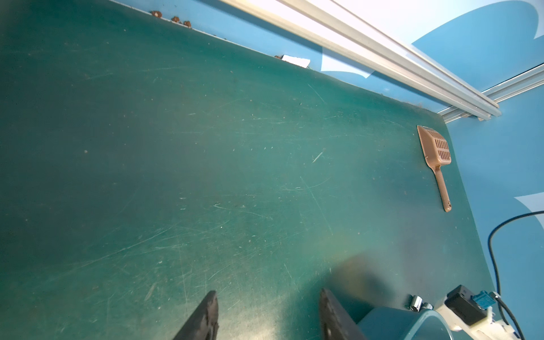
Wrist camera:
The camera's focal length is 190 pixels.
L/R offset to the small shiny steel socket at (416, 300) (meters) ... right by 0.228
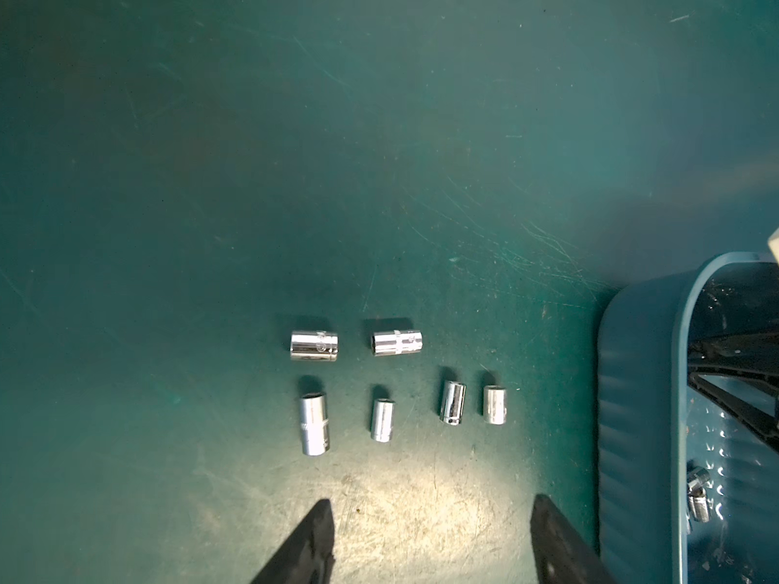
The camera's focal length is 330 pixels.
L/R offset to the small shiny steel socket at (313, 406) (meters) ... left by 0.055
